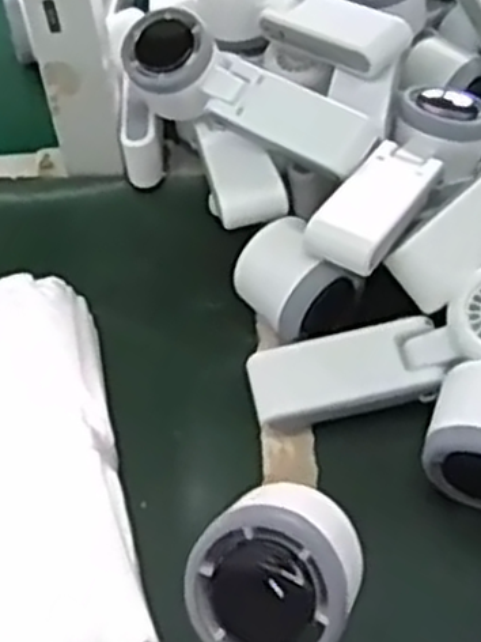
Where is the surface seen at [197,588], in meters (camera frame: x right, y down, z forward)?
(-0.016, 0.096, 0.368)

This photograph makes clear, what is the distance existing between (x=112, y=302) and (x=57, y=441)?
112 mm

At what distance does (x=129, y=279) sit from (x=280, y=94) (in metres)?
0.147

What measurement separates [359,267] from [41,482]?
19.3cm

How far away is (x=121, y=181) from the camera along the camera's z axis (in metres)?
0.627

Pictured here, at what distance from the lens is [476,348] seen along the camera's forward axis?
503mm

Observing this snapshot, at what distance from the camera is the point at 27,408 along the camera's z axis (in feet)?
1.650

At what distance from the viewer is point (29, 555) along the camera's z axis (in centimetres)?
45.5

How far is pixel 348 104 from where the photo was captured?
0.576 m

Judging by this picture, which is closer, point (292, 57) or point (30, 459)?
point (30, 459)

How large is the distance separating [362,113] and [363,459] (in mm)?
197

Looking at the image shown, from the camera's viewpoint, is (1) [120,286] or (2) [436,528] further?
(1) [120,286]

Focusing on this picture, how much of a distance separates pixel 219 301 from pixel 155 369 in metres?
0.061

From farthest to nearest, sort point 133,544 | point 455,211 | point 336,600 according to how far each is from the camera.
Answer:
point 455,211
point 133,544
point 336,600

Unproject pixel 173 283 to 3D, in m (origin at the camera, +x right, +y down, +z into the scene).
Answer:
(-0.042, -0.024, 0.592)

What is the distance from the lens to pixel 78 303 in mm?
549

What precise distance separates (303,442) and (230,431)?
39 mm

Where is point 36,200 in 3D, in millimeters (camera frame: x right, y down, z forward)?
(-133, -78, 611)

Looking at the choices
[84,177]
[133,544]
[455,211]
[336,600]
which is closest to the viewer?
[336,600]

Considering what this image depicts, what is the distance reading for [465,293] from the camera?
1.682 ft

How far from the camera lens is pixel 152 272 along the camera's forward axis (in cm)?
59.6

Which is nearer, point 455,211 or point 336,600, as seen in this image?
point 336,600

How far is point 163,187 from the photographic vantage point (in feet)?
2.071
